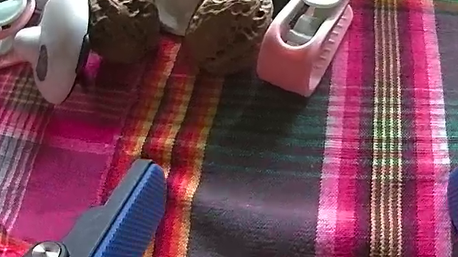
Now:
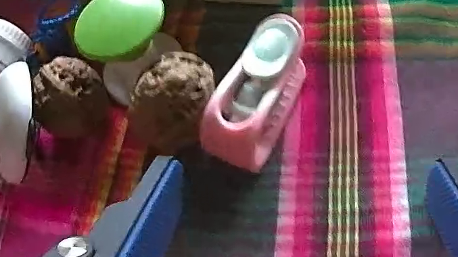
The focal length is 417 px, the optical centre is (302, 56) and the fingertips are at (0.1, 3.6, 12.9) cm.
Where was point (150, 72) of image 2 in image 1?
out of view
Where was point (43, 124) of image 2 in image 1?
[94, 45]
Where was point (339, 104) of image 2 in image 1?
[383, 45]
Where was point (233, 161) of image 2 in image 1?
[284, 85]
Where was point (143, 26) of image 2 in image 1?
out of view
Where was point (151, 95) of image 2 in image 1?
[216, 13]
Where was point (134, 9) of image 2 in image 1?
out of view
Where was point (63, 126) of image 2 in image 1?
[115, 48]
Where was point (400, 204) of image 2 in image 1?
[440, 136]
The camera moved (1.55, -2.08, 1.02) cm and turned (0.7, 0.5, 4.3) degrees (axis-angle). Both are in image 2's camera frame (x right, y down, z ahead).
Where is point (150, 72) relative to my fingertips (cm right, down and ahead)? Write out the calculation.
In image 1: out of view, so can't triangulate
Depth ≈ 12.0 cm
Right of the camera ≈ -4.6 cm
Down from the camera ≈ 0.5 cm
From the fingertips = (right, down, depth) - fingertips = (-4.6, 0.5, 12.0) - (0.1, 3.6, 12.9) = (-4.7, -3.1, -0.9) cm
Would the fingertips close on that exact spot? no
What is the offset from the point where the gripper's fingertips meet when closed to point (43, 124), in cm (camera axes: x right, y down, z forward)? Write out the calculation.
In image 1: (94, 45)
Lens distortion: too large to triangulate
Depth ≈ 12.2 cm
Right of the camera ≈ -8.9 cm
Down from the camera ≈ 2.4 cm
From the fingertips = (right, down, depth) - fingertips = (-8.9, 2.4, 12.2) - (0.1, 3.6, 12.9) = (-9.0, -1.2, -0.7) cm
Would the fingertips close on that exact spot? no
